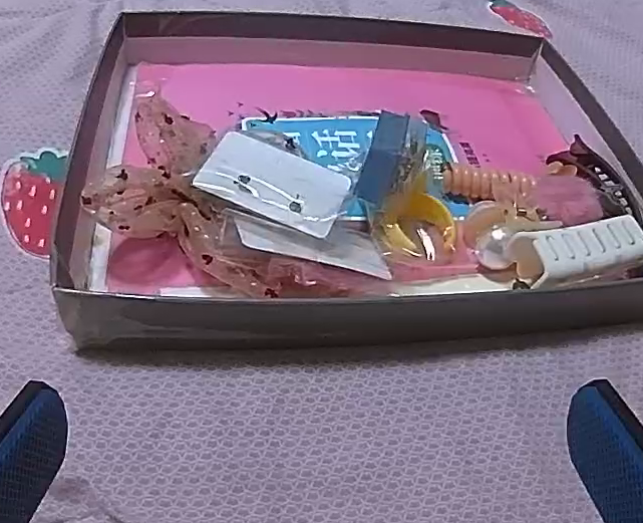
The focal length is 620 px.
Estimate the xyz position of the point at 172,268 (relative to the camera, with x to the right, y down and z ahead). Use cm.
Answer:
(-6.7, 0.3, 27.4)

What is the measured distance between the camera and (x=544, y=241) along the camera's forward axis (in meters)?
0.268

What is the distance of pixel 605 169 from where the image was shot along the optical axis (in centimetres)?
32.4

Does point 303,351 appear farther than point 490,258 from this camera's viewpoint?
No

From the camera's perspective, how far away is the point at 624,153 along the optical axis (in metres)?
0.337

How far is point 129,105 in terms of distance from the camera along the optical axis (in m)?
0.351

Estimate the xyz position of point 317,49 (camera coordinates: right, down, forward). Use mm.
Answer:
(-2, -141, 397)

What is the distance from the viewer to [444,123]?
1.242 feet

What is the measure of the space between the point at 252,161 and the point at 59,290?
0.107 meters

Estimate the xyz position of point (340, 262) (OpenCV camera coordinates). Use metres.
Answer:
(0.008, 0.000, 0.263)

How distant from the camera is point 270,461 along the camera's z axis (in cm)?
22.2

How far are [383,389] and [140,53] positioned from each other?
0.267 metres

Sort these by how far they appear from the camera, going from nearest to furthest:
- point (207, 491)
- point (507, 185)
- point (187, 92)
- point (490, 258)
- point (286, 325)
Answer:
point (207, 491) → point (286, 325) → point (490, 258) → point (507, 185) → point (187, 92)

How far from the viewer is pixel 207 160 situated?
0.903 feet

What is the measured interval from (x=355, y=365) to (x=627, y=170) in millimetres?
209

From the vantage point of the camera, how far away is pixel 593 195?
296mm

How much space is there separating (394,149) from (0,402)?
199 millimetres

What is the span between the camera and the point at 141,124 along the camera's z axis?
283 mm

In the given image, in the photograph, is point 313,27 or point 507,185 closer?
point 507,185

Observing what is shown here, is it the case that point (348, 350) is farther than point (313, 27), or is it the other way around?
point (313, 27)

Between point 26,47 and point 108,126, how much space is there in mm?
106

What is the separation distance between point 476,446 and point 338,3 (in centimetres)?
35.8

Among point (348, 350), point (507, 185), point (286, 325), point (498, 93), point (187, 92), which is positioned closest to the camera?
point (286, 325)
